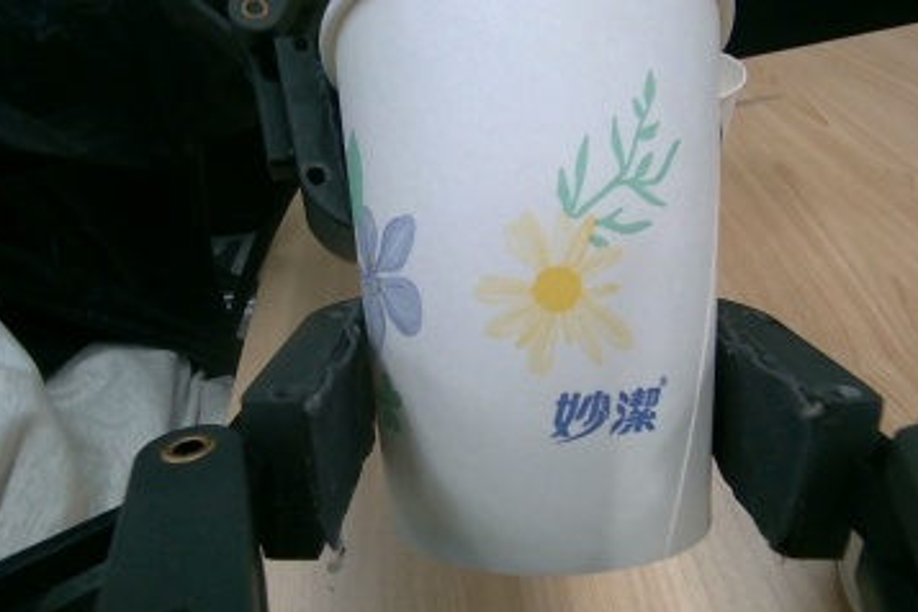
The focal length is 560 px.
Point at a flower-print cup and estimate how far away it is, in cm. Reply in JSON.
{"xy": [531, 109], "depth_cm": 7.0}
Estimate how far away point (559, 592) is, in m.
0.20
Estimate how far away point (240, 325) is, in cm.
37.7
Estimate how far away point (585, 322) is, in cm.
7.5
